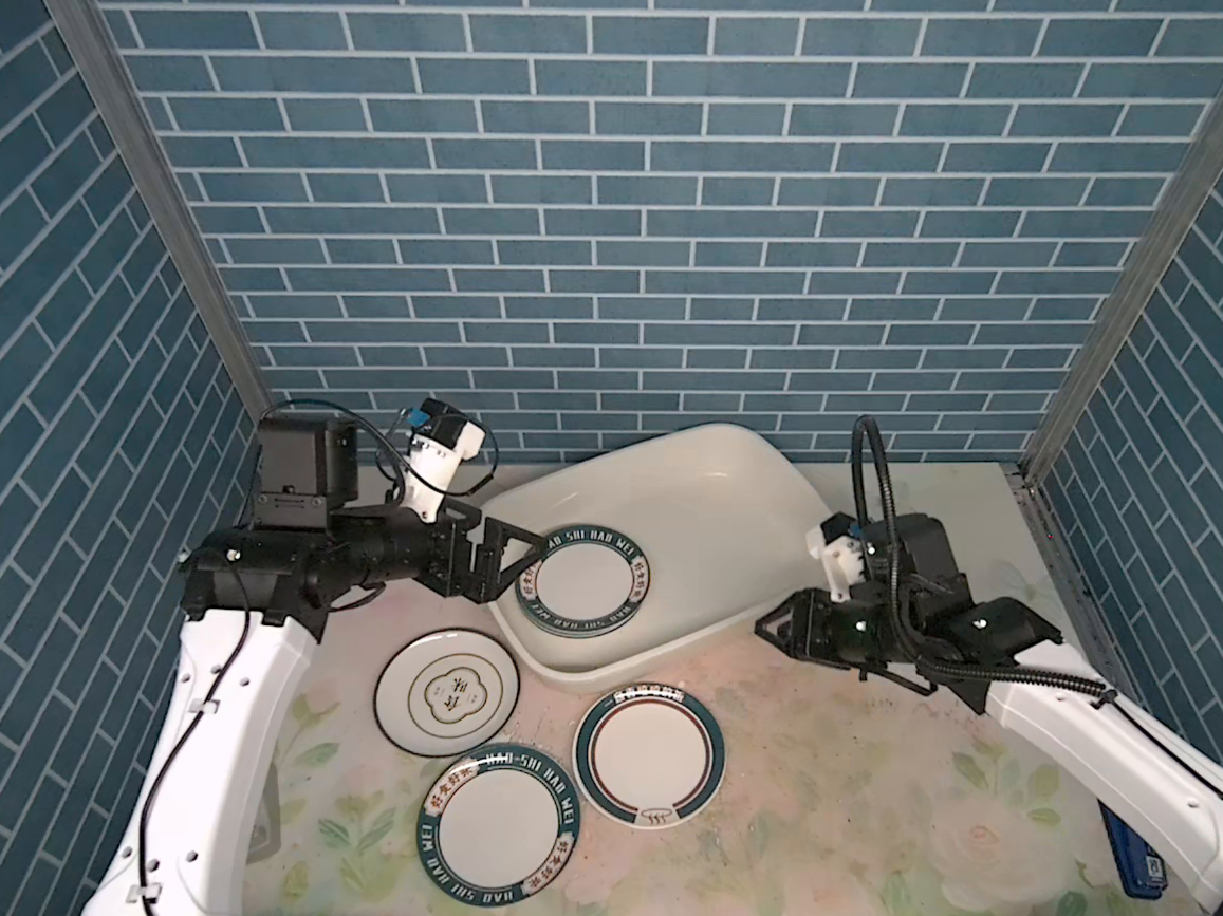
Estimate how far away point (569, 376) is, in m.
1.14
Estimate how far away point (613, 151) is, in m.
0.89
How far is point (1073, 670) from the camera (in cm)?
54.0
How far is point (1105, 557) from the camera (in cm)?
110.9
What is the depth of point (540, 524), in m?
1.12
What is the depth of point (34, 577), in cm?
73.2
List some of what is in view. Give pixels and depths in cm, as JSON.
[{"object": "green red rimmed plate", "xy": [647, 754], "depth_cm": 92.6}, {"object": "green rimmed plate", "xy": [498, 823], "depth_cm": 86.7}, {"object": "white cloud-pattern plate", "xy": [441, 693], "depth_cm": 97.5}]
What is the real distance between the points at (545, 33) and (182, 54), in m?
0.38
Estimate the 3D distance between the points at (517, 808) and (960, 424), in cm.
87.0
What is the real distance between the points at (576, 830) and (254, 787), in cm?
47.6
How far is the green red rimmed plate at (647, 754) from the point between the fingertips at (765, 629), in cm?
23.3
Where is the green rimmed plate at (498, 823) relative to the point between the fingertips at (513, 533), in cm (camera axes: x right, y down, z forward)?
-4.2, 32.3, 16.2
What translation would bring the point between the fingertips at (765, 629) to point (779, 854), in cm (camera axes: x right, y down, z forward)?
2.4, 25.6, 5.1
